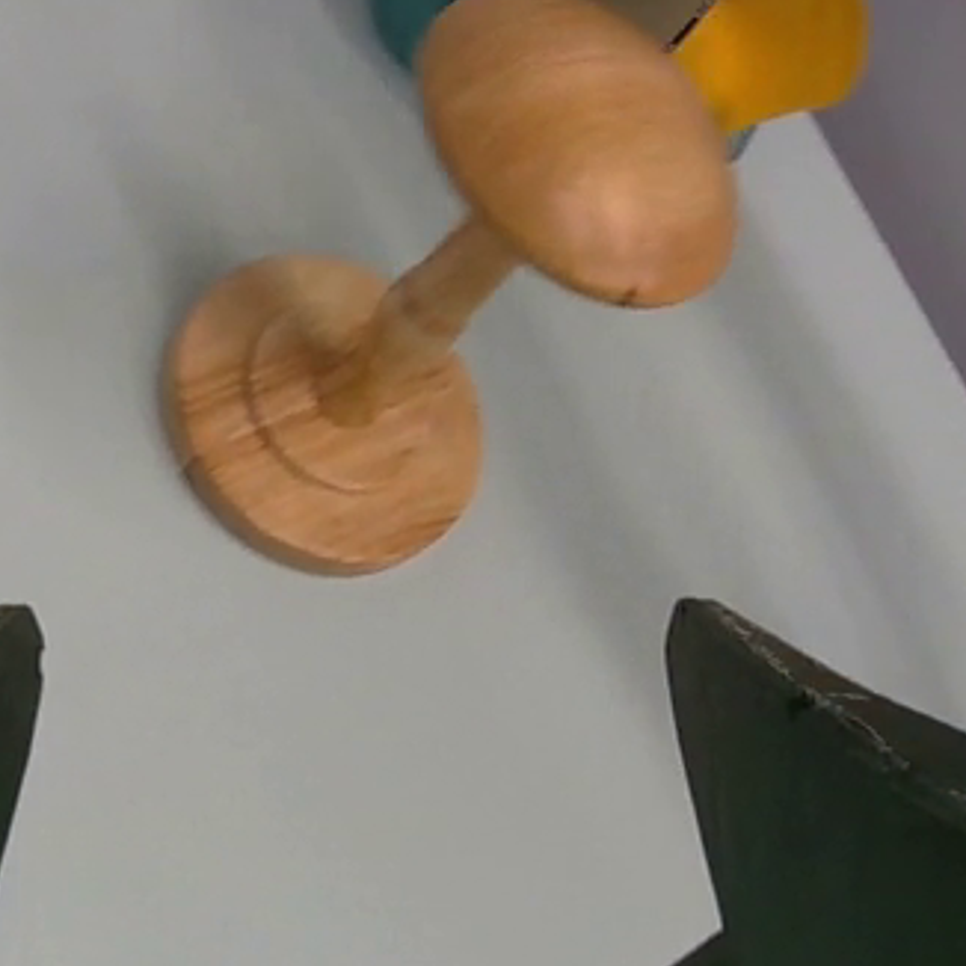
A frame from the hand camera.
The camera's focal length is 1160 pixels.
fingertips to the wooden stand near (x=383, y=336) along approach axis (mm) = 269
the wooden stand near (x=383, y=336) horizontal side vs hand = right
